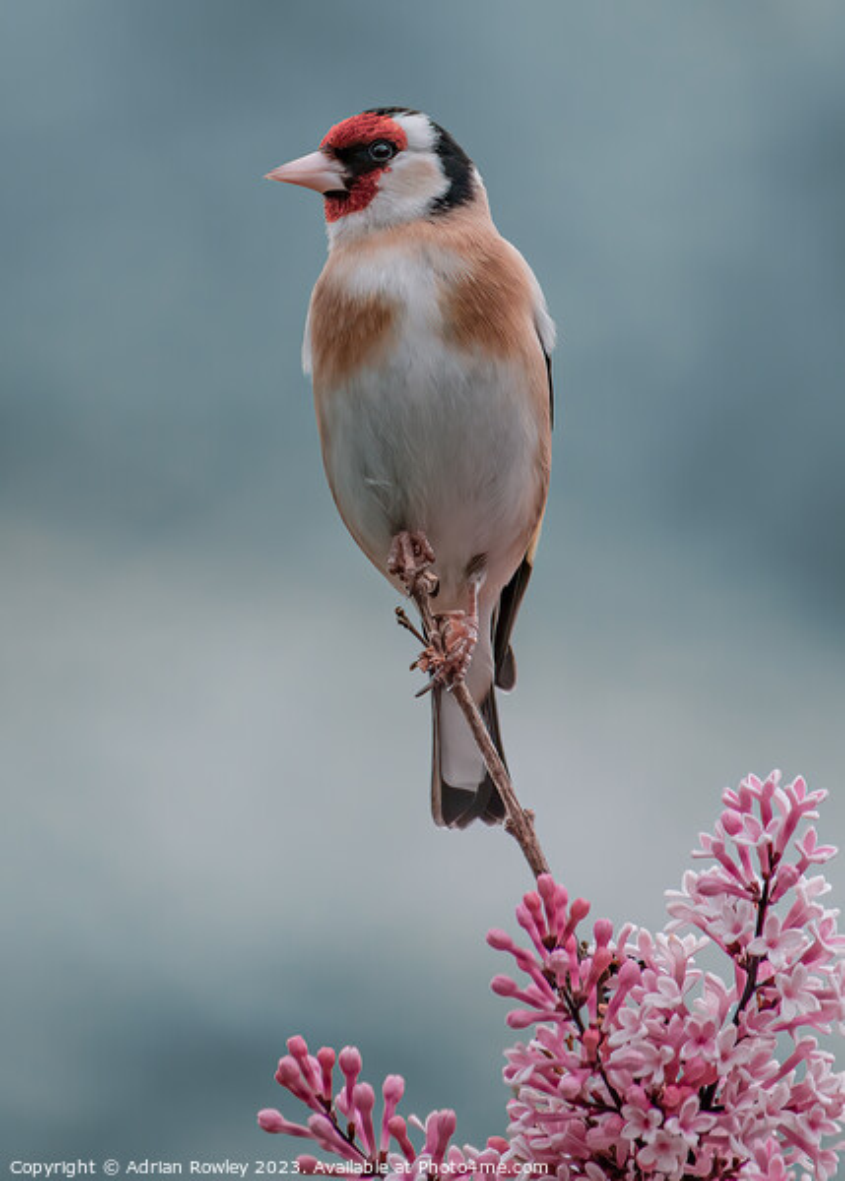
Give me the depth of the bird at (432, 408). I need it in centimeters. Just the number.
=> 33.2
What's the camera's distance to the point at (507, 487)? I need it in centimeters. Just the number.
=> 34.7
Estimate the distance between the camera and the point at (390, 136). I need it in centimeters. Just the number.
=> 34.5
how far away is the point at (357, 432) from the camera in this shot
I need it in centimeters. Just the number.
=> 33.8
Report the depth value at the point at (341, 189). I need it in centimeters. Just the number.
=> 34.3
If you stretched a string from the bird at (432, 408) straight to the point at (341, 189), how long would it be? I need it in centimeters. Just the number.
=> 4.5
